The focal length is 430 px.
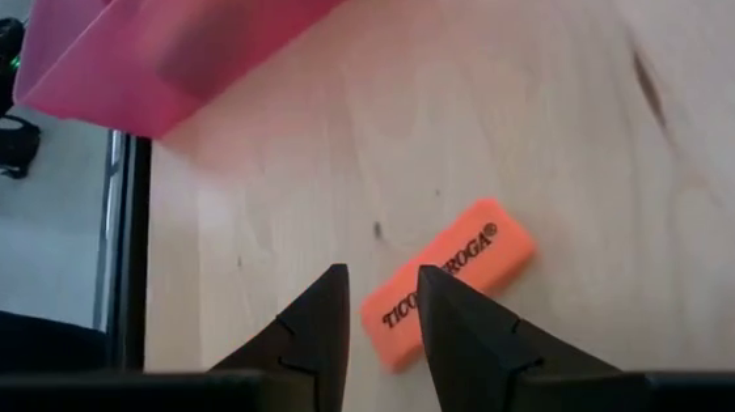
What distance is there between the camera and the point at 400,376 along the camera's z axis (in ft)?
0.427

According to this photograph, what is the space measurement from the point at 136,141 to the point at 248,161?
0.108 metres

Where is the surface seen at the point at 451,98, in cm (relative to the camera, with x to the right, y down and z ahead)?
(2.9, -3.7, 14.9)

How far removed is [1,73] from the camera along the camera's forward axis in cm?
41.5

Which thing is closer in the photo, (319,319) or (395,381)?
(319,319)

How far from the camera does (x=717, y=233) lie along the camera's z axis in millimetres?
100

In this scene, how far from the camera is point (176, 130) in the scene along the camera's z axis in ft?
0.797

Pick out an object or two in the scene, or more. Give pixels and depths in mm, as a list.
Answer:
- orange eraser (484,250): 120 mm

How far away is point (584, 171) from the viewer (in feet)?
0.390

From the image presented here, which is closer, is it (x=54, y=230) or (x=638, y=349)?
(x=638, y=349)

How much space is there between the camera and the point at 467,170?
5.43 inches

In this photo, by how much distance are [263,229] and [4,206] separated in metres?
3.579

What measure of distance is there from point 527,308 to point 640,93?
65 mm

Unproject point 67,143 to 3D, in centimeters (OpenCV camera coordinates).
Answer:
(-184.3, -38.6, 252.1)

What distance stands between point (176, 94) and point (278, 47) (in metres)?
0.062

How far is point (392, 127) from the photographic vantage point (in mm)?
159

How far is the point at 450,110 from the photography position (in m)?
0.148
